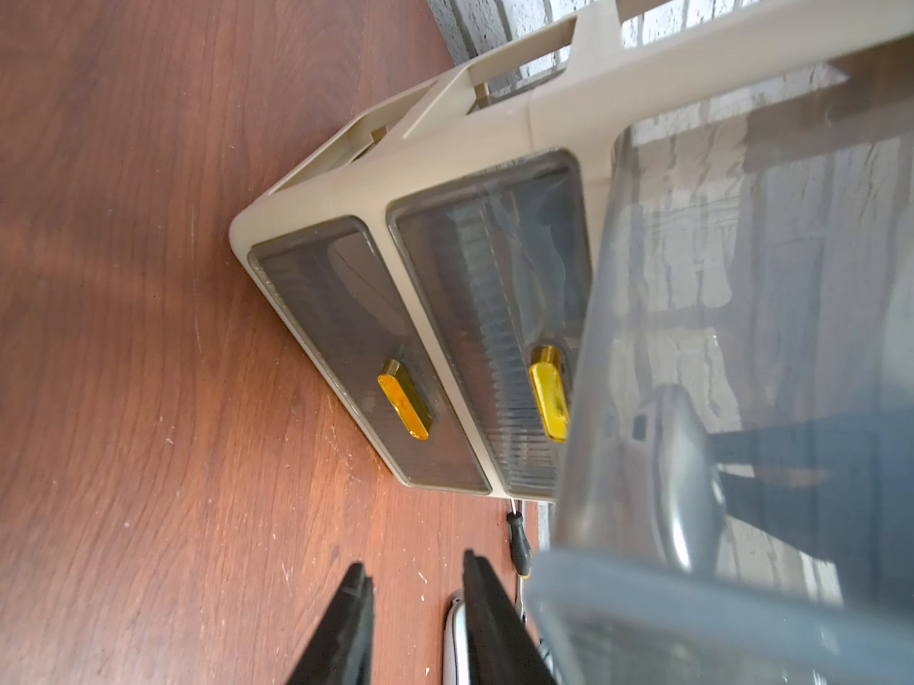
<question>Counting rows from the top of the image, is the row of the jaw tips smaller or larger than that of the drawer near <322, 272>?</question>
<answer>Larger.</answer>
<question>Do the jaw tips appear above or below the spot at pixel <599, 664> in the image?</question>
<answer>Above.</answer>
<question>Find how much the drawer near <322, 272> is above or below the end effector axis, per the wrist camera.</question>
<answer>4.3 cm up.</answer>
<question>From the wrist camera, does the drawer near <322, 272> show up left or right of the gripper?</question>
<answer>Left.</answer>
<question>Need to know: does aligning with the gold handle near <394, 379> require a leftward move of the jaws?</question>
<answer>Yes.</answer>
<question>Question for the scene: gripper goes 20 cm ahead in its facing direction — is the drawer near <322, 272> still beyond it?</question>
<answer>No.</answer>
